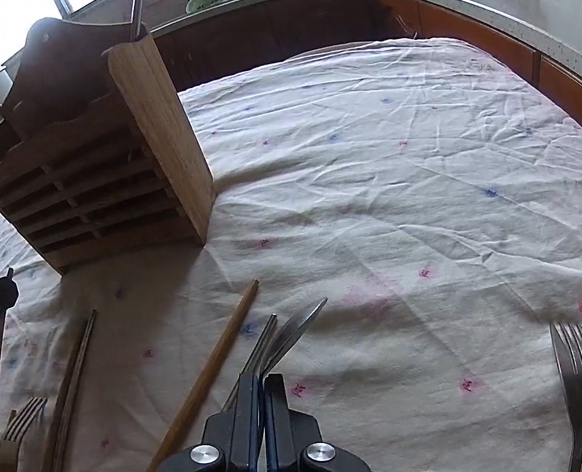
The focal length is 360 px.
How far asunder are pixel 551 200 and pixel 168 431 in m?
0.26

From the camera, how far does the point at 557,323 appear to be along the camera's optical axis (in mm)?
136

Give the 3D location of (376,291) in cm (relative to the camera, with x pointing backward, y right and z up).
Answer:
(-17.5, 4.3, -2.7)

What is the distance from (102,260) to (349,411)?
21.0 centimetres

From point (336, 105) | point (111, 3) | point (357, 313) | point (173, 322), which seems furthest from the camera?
point (111, 3)

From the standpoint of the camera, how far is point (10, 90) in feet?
0.64

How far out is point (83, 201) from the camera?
0.20 m

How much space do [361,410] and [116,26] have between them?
0.839 feet

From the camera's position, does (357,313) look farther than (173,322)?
No

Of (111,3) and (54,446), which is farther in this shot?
(111,3)

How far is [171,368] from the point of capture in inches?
6.61

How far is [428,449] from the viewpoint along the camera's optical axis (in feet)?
0.38

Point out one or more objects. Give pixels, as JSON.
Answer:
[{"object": "metal spoon", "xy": [295, 330]}]

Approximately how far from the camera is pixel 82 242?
0.23 m

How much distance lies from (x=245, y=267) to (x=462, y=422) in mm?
142

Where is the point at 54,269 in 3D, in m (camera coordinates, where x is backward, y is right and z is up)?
(-0.249, -0.196, -0.022)

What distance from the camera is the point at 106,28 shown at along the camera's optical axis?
0.18 m

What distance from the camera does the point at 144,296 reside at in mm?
209
